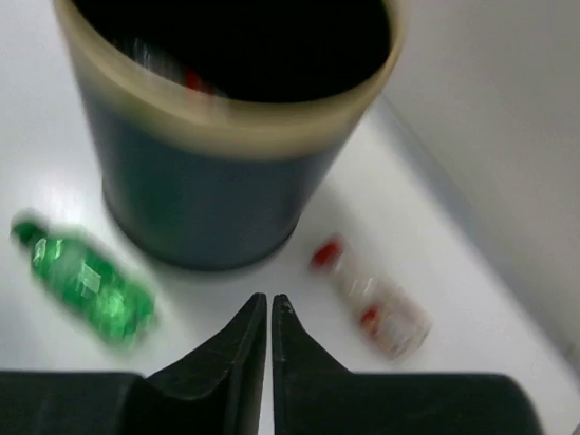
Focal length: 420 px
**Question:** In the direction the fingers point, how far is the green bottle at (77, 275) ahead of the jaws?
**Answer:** approximately 13 cm

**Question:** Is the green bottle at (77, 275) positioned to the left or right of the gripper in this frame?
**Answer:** left

